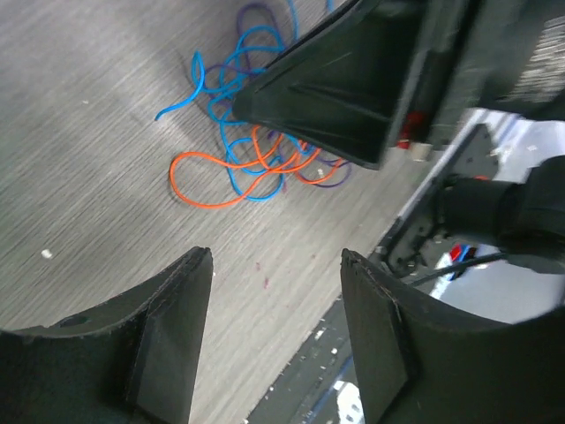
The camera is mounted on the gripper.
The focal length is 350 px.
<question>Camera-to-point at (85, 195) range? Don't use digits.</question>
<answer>nineteen centimetres</answer>
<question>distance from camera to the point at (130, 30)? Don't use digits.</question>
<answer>eighteen centimetres</answer>
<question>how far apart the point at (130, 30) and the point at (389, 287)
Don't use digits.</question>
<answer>nineteen centimetres</answer>
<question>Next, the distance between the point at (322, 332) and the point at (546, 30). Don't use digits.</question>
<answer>twenty-five centimetres</answer>
